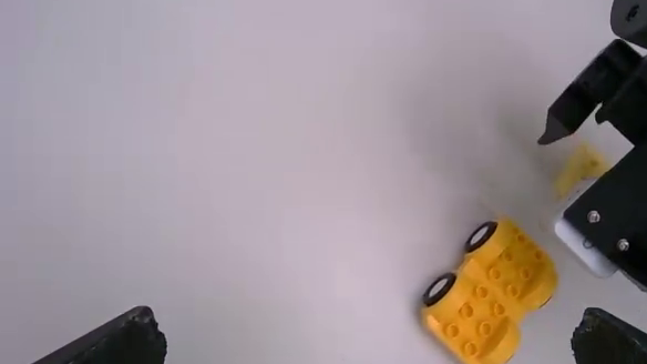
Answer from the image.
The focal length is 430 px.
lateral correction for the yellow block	Right.
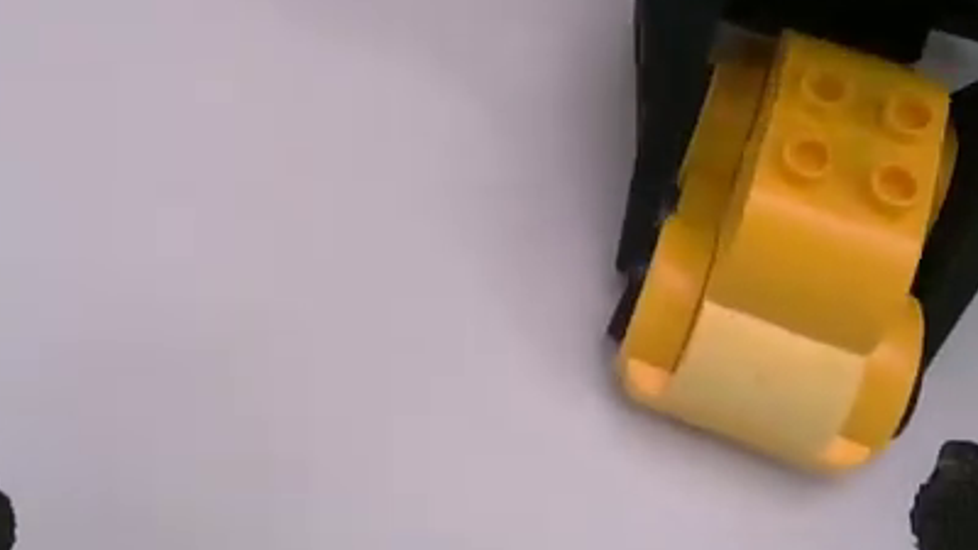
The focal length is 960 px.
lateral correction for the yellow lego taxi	Right.
